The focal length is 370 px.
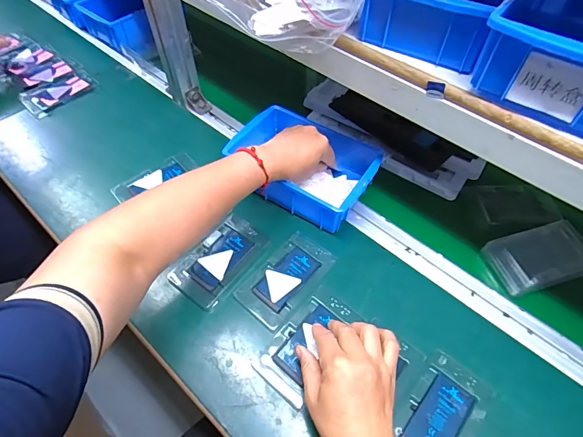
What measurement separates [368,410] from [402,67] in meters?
0.325

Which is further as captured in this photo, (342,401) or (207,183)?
(207,183)

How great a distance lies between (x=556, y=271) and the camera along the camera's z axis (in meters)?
0.461

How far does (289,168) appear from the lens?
461 millimetres

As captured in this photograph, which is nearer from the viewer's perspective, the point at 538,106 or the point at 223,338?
the point at 538,106

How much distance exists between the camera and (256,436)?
38.0cm

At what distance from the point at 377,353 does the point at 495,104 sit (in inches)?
10.11

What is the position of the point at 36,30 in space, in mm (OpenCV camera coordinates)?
(-585, -432, 842)

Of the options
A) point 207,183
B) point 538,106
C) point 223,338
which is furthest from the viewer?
point 223,338

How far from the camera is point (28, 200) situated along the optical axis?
540 mm

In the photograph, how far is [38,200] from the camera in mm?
538

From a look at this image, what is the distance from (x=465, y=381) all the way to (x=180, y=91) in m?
0.598

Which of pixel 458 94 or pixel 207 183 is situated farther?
pixel 207 183

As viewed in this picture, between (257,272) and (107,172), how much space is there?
12.25 inches

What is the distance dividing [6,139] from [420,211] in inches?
27.23

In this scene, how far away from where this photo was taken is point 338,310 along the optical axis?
444 mm

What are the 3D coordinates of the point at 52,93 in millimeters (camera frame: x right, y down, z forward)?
(-435, -227, 668)

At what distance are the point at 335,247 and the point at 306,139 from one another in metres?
0.150

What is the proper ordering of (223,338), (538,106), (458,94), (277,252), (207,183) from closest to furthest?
(538,106), (458,94), (207,183), (223,338), (277,252)

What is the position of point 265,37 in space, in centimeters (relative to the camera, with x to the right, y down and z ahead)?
(-2.8, -19.1, 38.8)

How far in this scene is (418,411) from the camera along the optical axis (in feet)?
1.276

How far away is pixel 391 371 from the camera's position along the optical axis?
1.157ft

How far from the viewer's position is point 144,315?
1.484 ft
